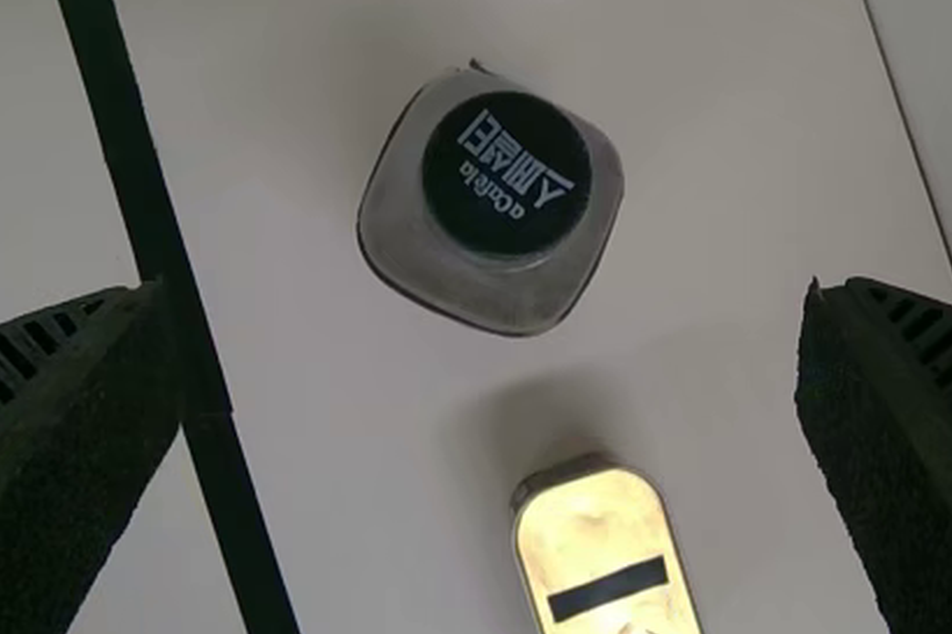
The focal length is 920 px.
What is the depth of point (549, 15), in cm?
37.7
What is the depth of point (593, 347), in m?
0.369
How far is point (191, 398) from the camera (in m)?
0.347
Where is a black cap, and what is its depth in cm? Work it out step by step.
Position in the image: (509, 170)
Edge pixels: (423, 174), (590, 174)
Span in the image = 590 - 423 = 167 px
Real span ≈ 3.7 cm
Distance = focal length · real span / span in the image = 920 · 3.7 / 167 = 20.4 cm
